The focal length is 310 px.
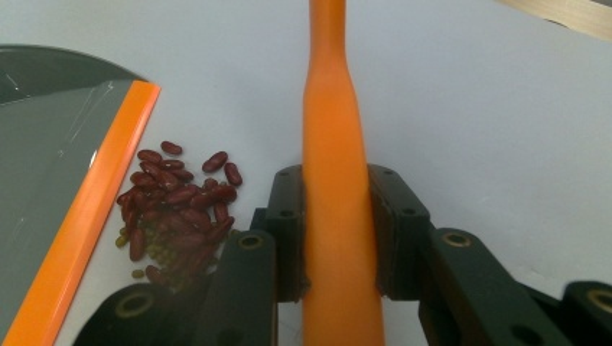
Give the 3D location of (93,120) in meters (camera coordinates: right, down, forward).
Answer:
(-0.134, -0.033, 0.196)

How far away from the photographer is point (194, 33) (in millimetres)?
245

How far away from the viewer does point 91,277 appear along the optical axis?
5.93 inches

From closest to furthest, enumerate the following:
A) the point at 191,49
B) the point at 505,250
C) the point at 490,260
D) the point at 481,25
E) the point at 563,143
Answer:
the point at 490,260 → the point at 505,250 → the point at 563,143 → the point at 191,49 → the point at 481,25

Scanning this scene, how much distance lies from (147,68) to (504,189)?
248mm

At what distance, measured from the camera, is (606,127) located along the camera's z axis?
0.671 ft

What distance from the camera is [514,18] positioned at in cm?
26.3

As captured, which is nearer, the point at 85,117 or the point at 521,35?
the point at 85,117

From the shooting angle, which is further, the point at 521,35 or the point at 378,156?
the point at 521,35

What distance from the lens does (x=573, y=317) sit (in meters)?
0.054

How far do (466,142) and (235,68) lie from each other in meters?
0.164

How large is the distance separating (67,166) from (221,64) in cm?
11.8

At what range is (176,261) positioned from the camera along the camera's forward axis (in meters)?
0.150

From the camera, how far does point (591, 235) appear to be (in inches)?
6.58

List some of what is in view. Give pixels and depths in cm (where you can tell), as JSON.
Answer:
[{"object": "brush", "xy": [335, 179]}, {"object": "orange lip", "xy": [87, 216], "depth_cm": 16.4}]

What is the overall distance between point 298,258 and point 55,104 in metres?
0.215

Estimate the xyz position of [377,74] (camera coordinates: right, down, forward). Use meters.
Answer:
(0.052, -0.071, 0.225)

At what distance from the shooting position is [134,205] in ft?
0.524
